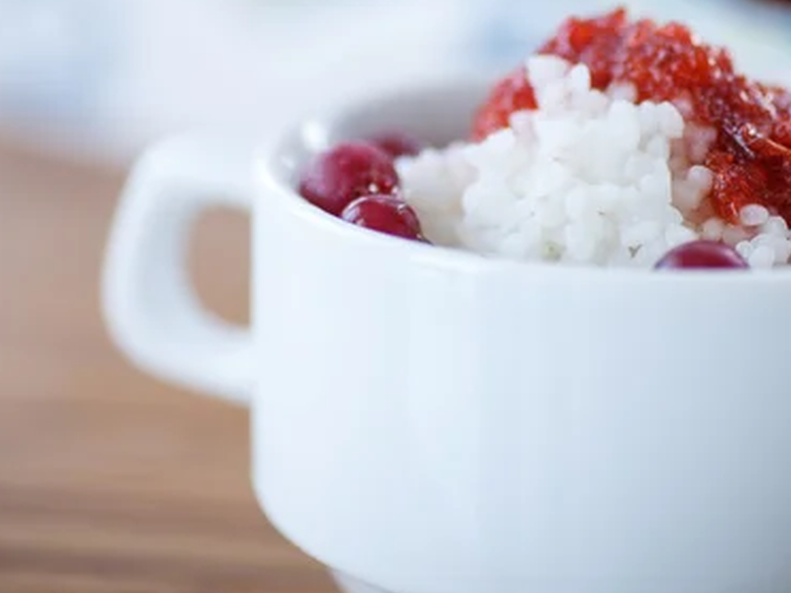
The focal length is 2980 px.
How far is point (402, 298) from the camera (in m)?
0.371
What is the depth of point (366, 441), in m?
0.380
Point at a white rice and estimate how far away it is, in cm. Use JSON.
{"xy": [611, 190], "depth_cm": 38.6}
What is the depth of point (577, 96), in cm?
40.4
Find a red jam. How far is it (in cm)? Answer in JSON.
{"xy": [743, 122], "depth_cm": 40.5}
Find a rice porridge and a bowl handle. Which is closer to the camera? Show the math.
Rice porridge: pixel (651, 171), depth ~ 39.0 cm
Bowl handle: pixel (162, 273), depth ~ 44.8 cm
Compare the depths: 39.0 < 44.8
Closer to the camera: rice porridge
